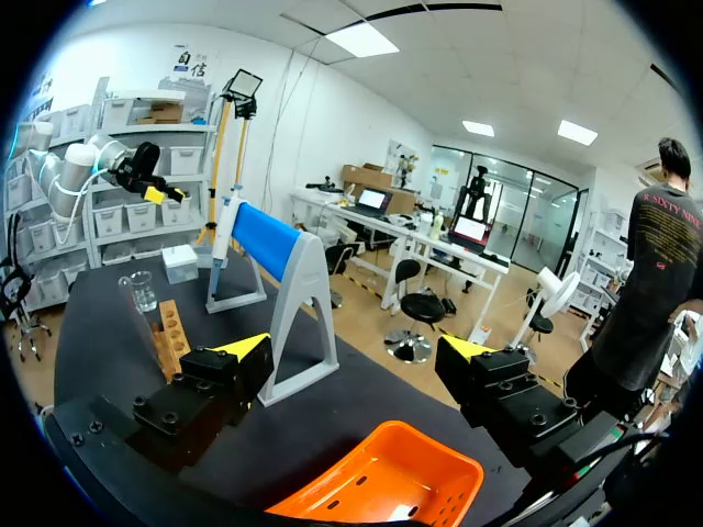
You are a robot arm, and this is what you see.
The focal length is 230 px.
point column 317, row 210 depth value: 323 cm.
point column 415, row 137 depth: 473 cm.
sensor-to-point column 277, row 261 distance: 29 cm.
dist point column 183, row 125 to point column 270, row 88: 128 cm.
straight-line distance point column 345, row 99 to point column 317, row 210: 178 cm.
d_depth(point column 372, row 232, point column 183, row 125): 218 cm.
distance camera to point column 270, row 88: 202 cm.
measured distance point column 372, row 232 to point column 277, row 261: 314 cm.
